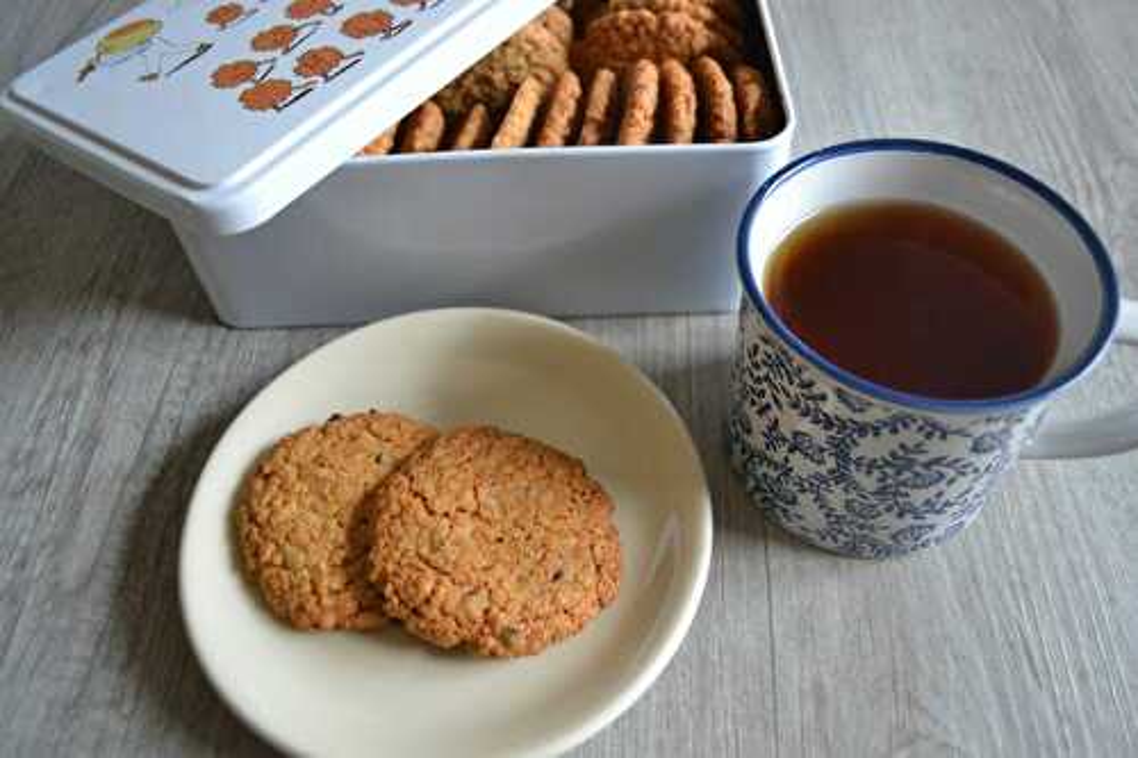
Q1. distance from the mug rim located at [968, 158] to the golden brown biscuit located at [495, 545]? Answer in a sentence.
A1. Going straight from the mug rim located at [968, 158] to the golden brown biscuit located at [495, 545] covers 152 mm.

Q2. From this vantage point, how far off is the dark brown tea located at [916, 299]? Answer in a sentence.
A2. Seen from the camera, the dark brown tea located at [916, 299] lies at a depth of 382 mm.

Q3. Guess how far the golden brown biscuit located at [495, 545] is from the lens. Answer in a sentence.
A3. By my estimate, the golden brown biscuit located at [495, 545] is 382 mm from the camera.

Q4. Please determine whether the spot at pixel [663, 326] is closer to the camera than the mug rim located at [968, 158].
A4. no

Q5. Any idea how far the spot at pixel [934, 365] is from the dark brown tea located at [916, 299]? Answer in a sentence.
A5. The distance from the spot at pixel [934, 365] to the dark brown tea located at [916, 299] is 22 mm.

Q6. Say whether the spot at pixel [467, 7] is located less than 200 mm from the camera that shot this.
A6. no

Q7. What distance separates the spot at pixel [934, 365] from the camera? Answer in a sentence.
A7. The spot at pixel [934, 365] appears at a camera distance of 368 mm.

